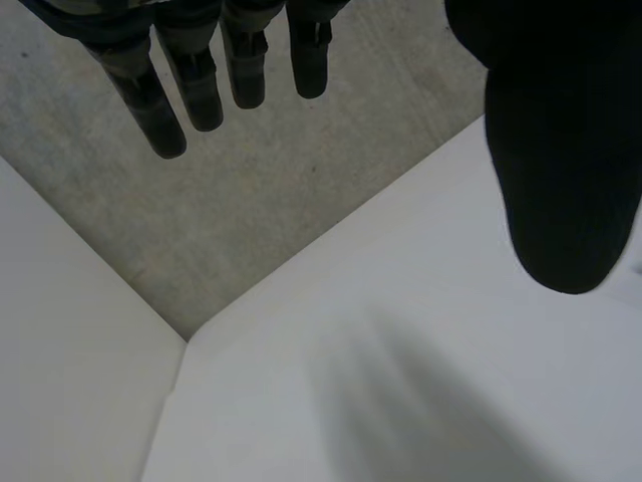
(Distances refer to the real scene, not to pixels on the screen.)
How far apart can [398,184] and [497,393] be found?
459 millimetres

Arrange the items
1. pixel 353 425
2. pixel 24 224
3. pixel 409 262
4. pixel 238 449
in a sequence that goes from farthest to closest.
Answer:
pixel 24 224 → pixel 409 262 → pixel 238 449 → pixel 353 425

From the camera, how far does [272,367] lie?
41.0cm

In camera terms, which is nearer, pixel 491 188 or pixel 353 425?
pixel 353 425

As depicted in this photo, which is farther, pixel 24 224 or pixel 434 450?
pixel 24 224

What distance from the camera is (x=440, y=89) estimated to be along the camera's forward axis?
0.66m

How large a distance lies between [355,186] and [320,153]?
8.3cm

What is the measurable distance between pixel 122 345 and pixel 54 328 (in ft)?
0.32

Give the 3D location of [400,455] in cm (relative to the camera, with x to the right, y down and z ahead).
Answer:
(4.7, 12.7, 23.5)

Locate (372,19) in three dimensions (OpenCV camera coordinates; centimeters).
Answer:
(7.9, -35.0, 60.9)

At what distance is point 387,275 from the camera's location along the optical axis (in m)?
0.42

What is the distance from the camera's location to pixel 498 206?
0.39 metres

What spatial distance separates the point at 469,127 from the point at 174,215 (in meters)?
0.52

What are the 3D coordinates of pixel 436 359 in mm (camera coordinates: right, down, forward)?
(81, 82, 278)

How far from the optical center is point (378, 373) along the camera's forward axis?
11.98 inches

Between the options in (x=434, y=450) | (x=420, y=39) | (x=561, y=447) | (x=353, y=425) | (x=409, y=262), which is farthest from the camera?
(x=420, y=39)

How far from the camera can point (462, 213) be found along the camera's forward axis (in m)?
0.43

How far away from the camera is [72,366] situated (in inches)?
16.58

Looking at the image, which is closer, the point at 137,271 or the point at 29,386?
the point at 29,386

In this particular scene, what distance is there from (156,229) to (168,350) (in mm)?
194

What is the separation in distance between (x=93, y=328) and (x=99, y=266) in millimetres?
142

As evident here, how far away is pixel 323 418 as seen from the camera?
301 mm

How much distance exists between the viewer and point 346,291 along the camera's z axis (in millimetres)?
447
